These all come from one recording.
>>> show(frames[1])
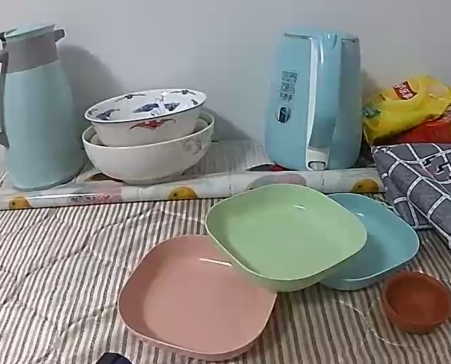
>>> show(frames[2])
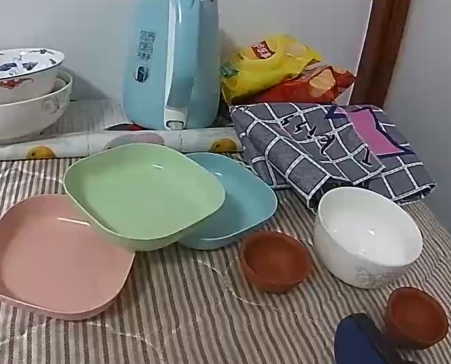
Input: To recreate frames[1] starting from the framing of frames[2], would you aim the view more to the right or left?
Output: left
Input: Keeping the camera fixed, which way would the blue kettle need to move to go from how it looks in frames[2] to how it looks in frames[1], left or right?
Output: right
